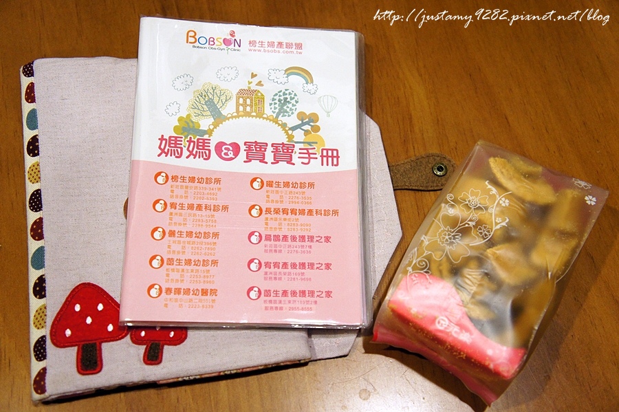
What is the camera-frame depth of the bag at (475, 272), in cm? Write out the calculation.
Opposite edges: (539, 164), (438, 365)
Physical span parallel to the image plane ≈ 14.9 cm
Span in pixels = √((539 - 438)² + (365 - 164)²) = 225 px
Focal length ≈ 840 px
Distance from the camera = focal length × physical span / span in pixels = 840 × 14.9 / 225 = 55.6 cm
